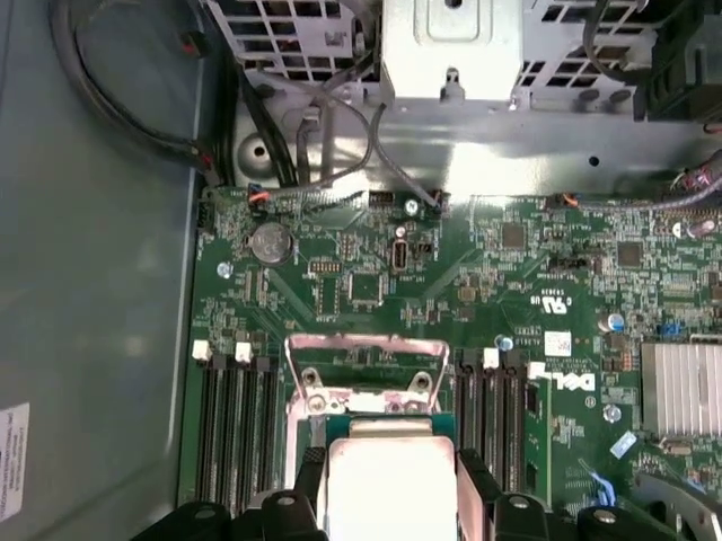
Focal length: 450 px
### the depth at the point at column 304, row 138, in metres? Round it. Tell me briefly.
Looks like 0.25 metres.

### Depth estimate for the point at column 316, row 254, please. Measure in metres. Round it. Tell me briefly.
0.23 metres from the camera.

### I want to know how far the point at column 156, row 374 is from the camera. Measure in metres. Round it. Tell me briefly.
0.20 metres, roughly.

### Under 0.47 metres from the camera, the point at column 360, row 214?
Yep

### Tell me if the point at column 577, row 167 is nearer to the camera than 0.3 metres.
Yep

### What depth does the camera see the point at column 275, row 409 at, in metres? Round it. Tell me briefly.
I'd say 0.22 metres.

### How far back from the lens is the point at column 589, row 97, in metres? Round it. Tell me briefly.
0.24 metres or so.

